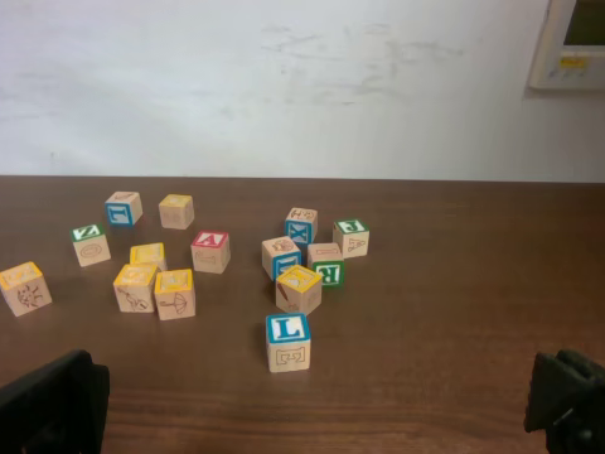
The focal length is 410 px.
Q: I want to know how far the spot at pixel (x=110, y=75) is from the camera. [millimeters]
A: approximately 553 mm
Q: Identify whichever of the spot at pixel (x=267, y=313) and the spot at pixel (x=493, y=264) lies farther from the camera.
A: the spot at pixel (x=493, y=264)
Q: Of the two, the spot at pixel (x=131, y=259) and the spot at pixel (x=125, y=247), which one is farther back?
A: the spot at pixel (x=125, y=247)
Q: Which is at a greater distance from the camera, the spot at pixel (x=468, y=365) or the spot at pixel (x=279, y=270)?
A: the spot at pixel (x=279, y=270)
